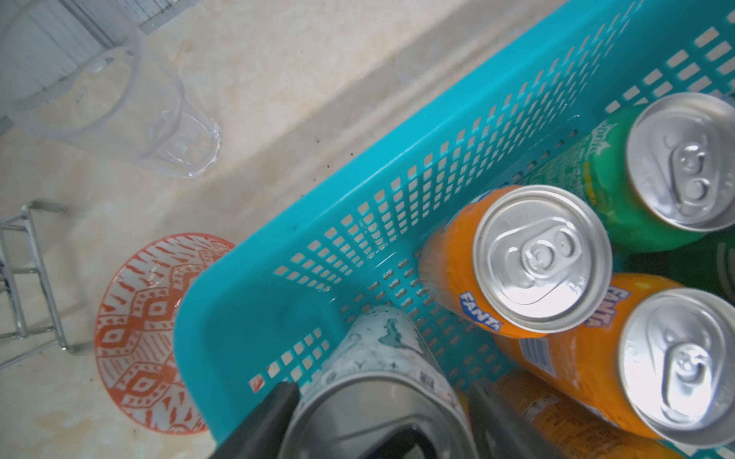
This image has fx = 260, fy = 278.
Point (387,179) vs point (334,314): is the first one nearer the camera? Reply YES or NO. YES
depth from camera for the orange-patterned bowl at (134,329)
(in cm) Looks like 17.6 cm.
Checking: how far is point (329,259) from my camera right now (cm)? Depth: 15.3 cm.
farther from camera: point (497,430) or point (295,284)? Point (295,284) is the more distant one.
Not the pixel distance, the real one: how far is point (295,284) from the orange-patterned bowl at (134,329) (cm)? It comes to 12.5 cm.
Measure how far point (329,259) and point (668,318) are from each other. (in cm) 14.7 cm or so.
